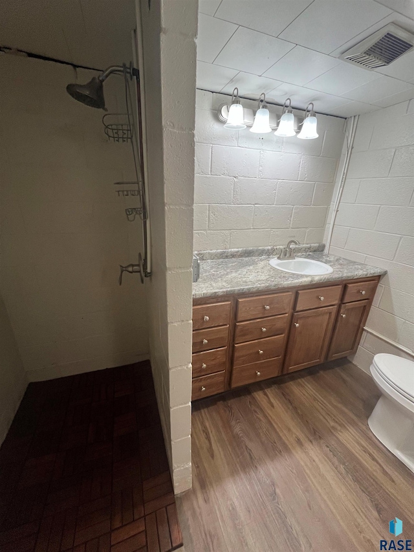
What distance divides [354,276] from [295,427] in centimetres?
112

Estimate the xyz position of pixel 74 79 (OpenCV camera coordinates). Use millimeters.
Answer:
(-744, -1097, 1253)

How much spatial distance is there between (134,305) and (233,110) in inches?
59.7

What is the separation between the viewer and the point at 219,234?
5.92 ft

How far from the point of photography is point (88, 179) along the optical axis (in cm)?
142

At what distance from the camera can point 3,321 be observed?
4.74 feet

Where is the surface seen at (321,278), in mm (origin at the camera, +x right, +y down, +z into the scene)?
(779, 18, 1519)

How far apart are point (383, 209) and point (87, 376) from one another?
2.65 m

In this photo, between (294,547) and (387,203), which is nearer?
(294,547)

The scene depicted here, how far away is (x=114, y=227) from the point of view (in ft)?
5.10

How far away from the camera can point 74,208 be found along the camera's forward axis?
4.75ft

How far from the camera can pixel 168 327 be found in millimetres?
808

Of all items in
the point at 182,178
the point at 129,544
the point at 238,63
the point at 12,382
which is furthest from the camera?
the point at 12,382

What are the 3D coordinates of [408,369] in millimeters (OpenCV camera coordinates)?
(1237, 576, 1375)

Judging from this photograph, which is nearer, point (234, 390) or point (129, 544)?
point (129, 544)

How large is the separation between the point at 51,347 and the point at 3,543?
98 centimetres

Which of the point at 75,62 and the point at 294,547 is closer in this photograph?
the point at 294,547

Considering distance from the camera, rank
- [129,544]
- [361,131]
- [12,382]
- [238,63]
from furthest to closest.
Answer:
[361,131] → [12,382] → [238,63] → [129,544]

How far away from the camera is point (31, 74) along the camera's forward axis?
1.19m

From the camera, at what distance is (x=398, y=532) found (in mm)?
1010

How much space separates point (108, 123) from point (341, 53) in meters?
1.29

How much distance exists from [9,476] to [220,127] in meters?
2.41

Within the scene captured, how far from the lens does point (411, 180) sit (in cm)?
155
